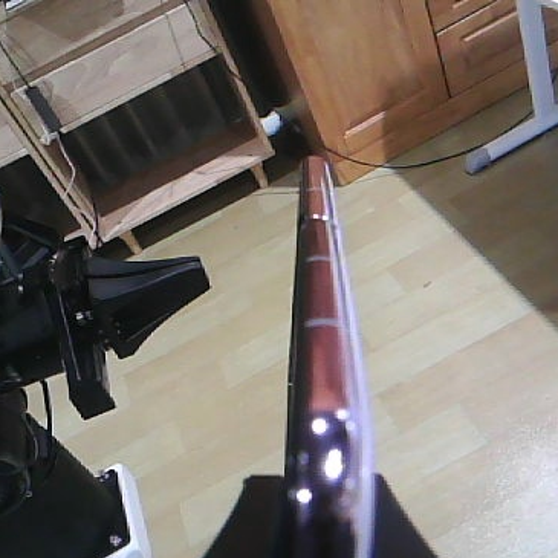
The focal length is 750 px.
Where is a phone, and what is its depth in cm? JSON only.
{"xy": [329, 519], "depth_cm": 8.9}
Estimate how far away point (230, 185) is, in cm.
247.2
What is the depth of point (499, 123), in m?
2.147
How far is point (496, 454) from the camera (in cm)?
142.1
